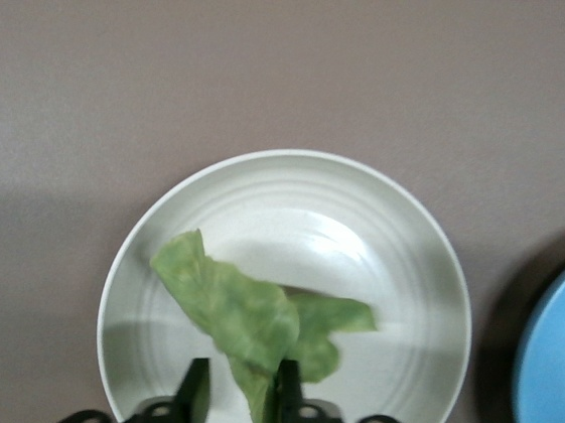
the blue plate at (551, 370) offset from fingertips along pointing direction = 5.7 cm
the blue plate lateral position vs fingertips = right by 17.2 cm
